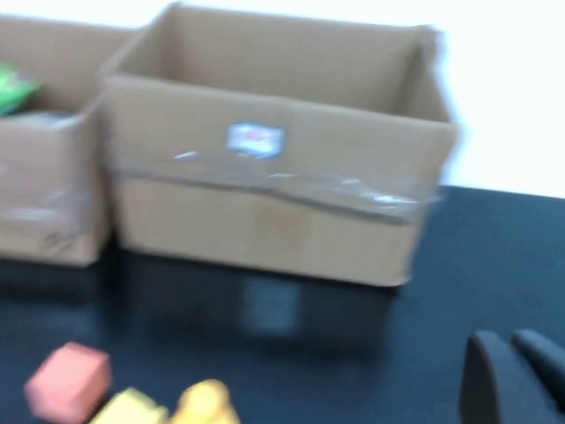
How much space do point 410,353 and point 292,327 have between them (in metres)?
0.106

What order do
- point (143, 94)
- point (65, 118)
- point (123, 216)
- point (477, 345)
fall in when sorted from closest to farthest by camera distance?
point (477, 345) < point (143, 94) < point (123, 216) < point (65, 118)

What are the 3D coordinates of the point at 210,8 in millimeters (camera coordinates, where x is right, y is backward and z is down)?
(-71, -560, -199)

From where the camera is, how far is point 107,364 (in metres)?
0.460

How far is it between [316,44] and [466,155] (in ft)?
0.836

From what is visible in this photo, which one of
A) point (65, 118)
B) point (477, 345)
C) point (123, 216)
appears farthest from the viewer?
point (65, 118)

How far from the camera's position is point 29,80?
26.18 inches

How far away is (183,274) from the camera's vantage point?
54.7 cm

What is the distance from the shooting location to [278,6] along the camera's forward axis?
0.620 m

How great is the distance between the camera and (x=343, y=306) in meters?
0.532

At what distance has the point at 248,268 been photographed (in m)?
0.560

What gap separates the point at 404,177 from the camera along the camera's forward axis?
456mm

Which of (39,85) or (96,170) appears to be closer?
(96,170)

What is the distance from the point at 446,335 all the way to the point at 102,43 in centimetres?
47.0

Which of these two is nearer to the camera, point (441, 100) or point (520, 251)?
point (441, 100)

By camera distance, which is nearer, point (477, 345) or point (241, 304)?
point (477, 345)

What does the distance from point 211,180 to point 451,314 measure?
0.848 ft

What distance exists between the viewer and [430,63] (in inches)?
19.95

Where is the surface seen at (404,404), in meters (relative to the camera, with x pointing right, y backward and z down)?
(0.098, -0.452, 0.154)

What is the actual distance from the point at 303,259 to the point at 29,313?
0.250 m

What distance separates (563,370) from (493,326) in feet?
1.526

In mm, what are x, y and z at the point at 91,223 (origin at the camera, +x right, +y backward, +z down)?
(-178, -527, 10)

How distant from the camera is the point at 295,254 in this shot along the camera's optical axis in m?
0.539
